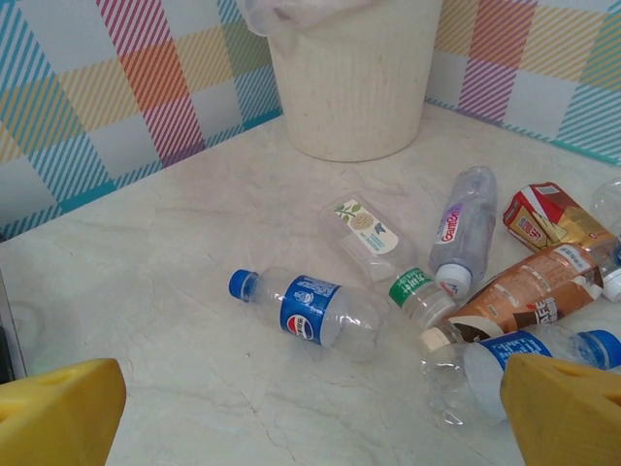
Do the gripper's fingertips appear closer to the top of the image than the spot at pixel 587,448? yes
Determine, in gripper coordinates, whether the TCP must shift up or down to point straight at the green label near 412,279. down
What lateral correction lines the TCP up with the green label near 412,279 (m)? 0.096 m to the right
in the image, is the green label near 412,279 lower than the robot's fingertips no
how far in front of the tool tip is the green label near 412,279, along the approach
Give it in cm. approx. 23.1 cm
